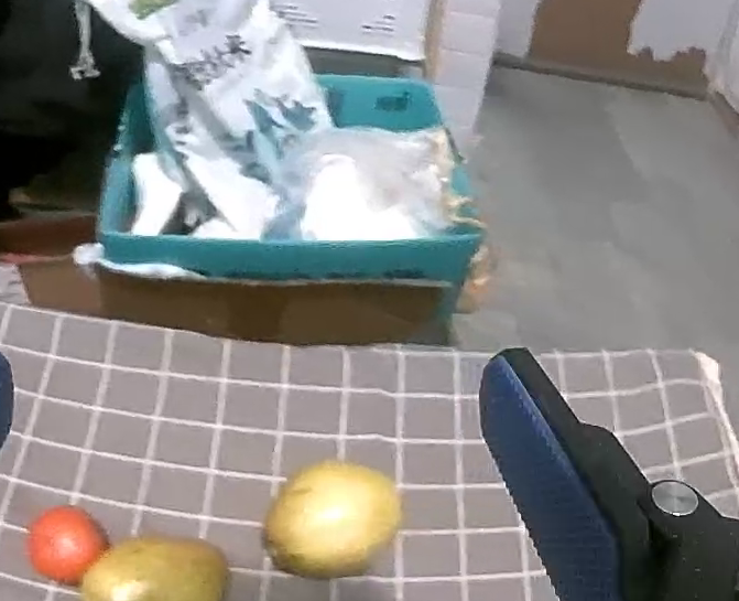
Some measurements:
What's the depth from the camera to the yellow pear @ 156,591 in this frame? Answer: ~12in
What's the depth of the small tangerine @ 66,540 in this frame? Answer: ~13in
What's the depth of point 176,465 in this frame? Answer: ~16in
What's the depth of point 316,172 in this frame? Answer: ~25in
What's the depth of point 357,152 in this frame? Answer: ~25in
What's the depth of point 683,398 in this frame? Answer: ~19in
